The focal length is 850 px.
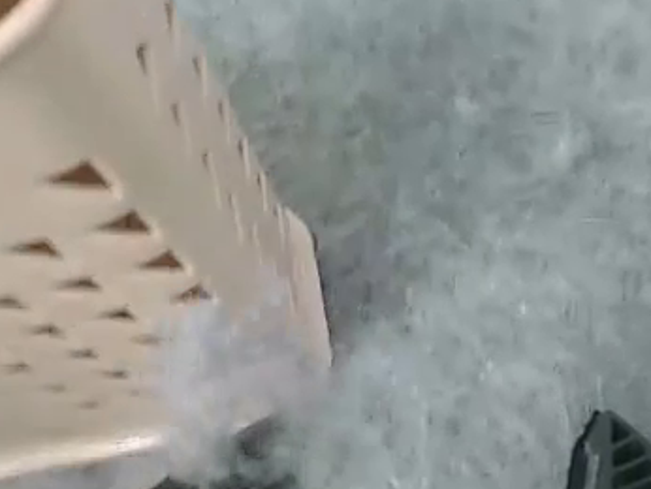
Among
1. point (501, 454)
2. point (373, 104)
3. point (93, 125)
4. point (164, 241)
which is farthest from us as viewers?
point (373, 104)

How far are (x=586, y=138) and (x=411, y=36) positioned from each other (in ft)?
0.239

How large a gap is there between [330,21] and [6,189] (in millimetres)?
201

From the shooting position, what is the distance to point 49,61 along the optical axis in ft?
0.358

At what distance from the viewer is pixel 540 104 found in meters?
0.272

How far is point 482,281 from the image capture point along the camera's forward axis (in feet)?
0.815

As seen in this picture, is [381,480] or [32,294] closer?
[32,294]

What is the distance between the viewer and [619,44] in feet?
0.905

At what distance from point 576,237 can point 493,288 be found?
2.9cm

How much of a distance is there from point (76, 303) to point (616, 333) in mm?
146

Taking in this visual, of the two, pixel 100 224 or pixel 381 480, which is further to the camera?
pixel 381 480

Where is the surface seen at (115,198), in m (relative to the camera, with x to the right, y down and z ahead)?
(-0.032, -0.007, 0.134)

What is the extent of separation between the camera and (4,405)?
208mm

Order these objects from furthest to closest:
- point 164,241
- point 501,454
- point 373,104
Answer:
point 373,104 > point 501,454 > point 164,241

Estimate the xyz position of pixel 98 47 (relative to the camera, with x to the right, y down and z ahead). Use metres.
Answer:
(-0.030, -0.026, 0.117)

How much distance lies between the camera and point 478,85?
281 mm

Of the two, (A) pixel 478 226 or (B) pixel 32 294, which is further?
(A) pixel 478 226

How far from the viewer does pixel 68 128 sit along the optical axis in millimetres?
119

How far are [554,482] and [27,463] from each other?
148mm

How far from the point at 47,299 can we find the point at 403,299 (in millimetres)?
118

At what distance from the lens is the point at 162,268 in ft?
0.516

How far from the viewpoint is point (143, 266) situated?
0.508 ft

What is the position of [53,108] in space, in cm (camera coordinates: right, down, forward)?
(-3.6, -1.8, 11.5)
